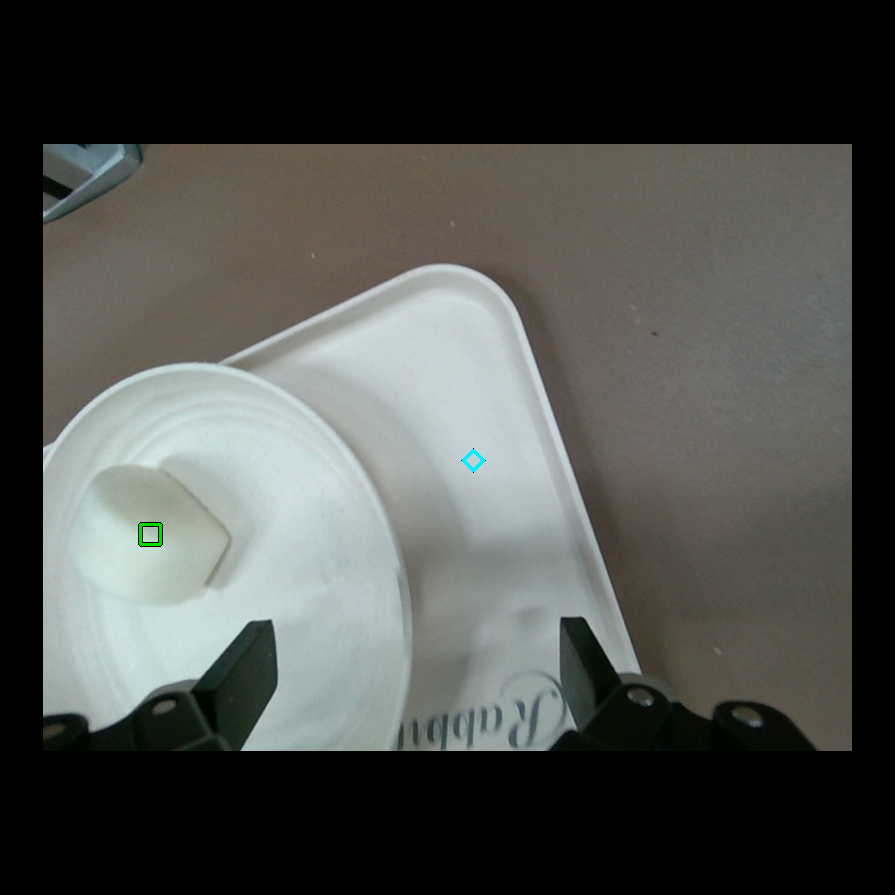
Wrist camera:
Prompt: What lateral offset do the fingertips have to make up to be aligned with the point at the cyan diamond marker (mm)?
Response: 20 mm to the right

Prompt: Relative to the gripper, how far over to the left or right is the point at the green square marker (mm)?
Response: 108 mm to the left

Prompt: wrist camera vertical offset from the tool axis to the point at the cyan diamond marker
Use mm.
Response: 53 mm up

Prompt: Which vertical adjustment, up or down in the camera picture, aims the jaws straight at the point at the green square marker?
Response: Up

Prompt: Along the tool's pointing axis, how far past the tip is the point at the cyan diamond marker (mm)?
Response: 28 mm

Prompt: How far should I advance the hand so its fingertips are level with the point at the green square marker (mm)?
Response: 33 mm

